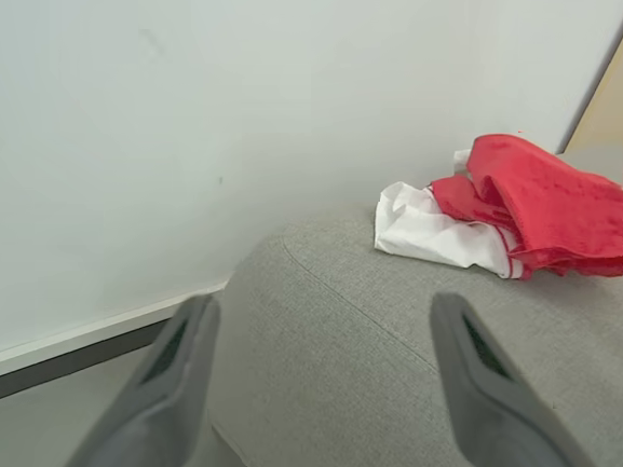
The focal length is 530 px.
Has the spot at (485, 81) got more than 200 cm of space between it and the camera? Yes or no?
No
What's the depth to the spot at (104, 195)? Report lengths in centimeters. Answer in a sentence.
From where the picture was taken, the spot at (104, 195) is about 61.4 cm away.
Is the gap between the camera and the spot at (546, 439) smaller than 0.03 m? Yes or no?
No
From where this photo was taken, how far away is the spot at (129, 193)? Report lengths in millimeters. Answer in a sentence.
The spot at (129, 193) is at a depth of 637 mm.
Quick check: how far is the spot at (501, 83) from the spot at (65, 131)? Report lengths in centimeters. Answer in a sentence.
The segment joining the spot at (501, 83) and the spot at (65, 131) has a length of 95.6 cm.
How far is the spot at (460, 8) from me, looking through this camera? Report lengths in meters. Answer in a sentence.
The spot at (460, 8) sits 0.926 m from the camera.
